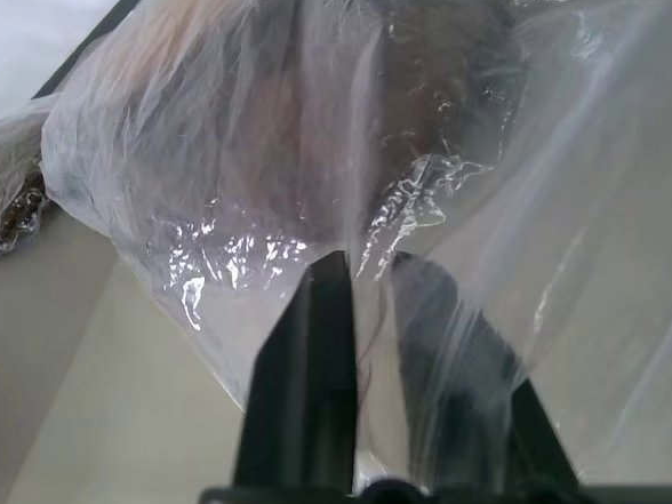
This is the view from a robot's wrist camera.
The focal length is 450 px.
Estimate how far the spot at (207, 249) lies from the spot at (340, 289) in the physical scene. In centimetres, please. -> approx. 6.4 centimetres
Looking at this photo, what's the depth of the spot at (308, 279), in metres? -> approx. 0.087 metres
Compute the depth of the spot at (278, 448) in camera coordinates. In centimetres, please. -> approx. 5.9 centimetres
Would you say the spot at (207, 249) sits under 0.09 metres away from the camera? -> no
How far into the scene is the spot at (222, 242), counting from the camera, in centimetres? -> approx. 13.2 centimetres
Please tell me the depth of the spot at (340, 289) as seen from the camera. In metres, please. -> approx. 0.084 metres
